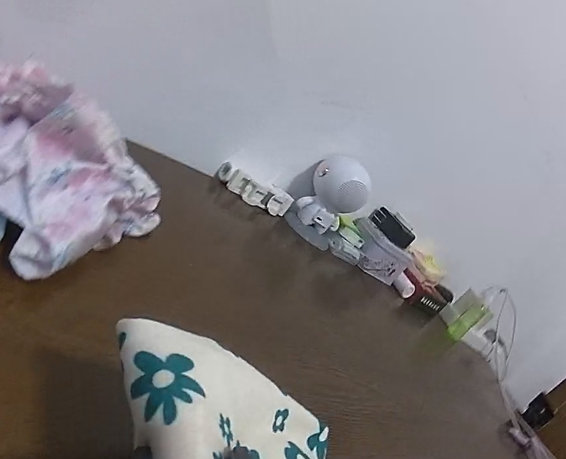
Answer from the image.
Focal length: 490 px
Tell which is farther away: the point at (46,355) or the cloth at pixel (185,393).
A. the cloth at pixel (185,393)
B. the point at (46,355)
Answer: B. the point at (46,355)
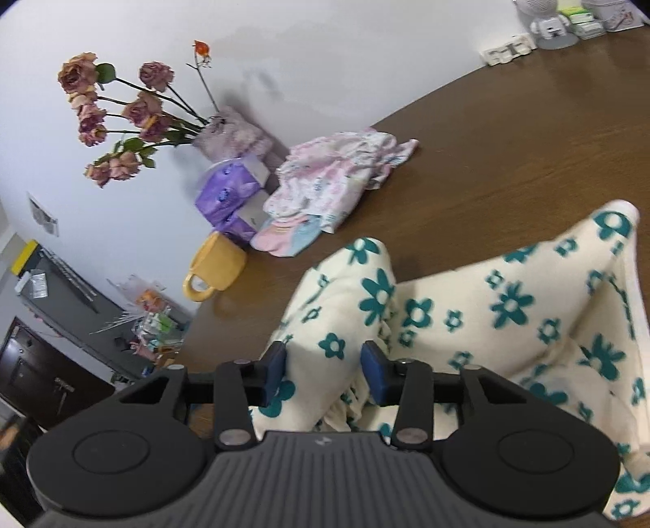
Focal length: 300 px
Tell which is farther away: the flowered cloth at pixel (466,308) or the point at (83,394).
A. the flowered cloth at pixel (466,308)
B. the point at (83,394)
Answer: B. the point at (83,394)
